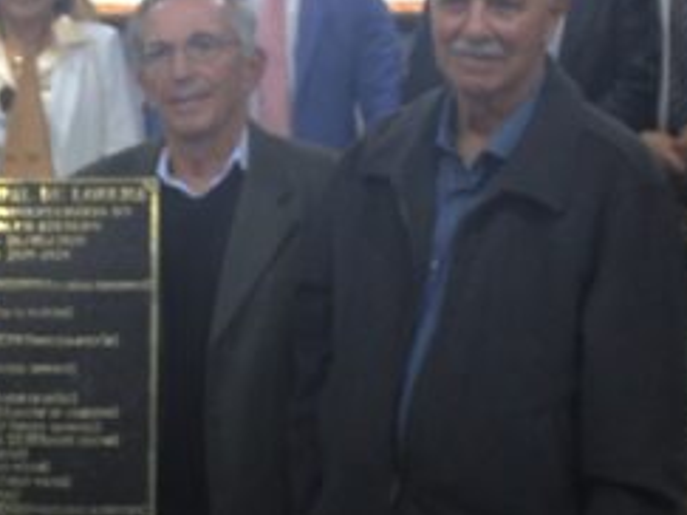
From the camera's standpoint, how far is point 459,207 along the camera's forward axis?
3.09 m

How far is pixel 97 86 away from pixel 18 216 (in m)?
1.41

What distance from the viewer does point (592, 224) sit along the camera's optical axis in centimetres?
300

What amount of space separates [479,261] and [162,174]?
0.73 m

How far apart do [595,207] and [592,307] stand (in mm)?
134

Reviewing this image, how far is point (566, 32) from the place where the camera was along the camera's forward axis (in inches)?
193

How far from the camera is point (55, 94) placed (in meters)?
4.60

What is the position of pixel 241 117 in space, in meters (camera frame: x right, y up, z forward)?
(-0.16, 0.23, 3.52)

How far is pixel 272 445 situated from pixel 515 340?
0.53m

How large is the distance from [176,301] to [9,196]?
1.12 feet

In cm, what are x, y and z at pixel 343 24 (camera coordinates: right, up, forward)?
(0, 54, 509)

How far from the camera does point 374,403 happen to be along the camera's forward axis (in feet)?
10.1

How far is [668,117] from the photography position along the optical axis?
4937 mm

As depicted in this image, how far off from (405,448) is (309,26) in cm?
220

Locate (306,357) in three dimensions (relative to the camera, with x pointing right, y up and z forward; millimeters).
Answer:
(-56, -152, 3308)

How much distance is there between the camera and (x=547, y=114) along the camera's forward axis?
3060 millimetres

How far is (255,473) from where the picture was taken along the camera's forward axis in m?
3.35

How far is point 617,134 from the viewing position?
3074mm
